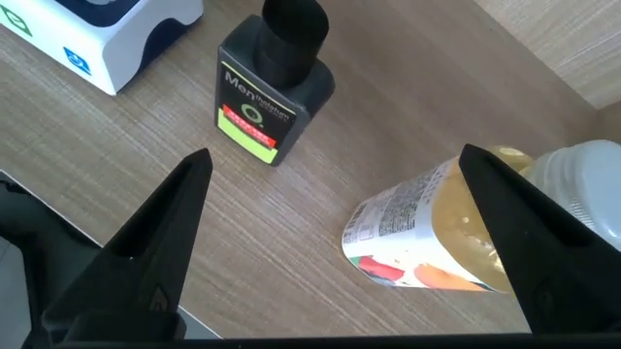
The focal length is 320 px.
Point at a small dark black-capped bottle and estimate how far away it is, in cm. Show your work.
Location: (275, 90)
Endpoints: (228, 36), (321, 106)
Size in pixels = sqrt((321 - 228)^2 + (106 - 36)^2) = 116 px
Physical size ≈ 6.2 cm
Distance = focal length * physical size / size in pixels = 320 * 6.2 / 116 = 17.1 cm
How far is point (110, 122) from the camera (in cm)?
23.2
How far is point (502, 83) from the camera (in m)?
0.382
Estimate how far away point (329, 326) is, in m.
0.242
